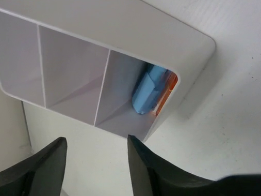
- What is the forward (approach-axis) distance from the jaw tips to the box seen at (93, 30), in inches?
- About 2.3 in.
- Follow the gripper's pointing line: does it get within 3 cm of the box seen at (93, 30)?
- no
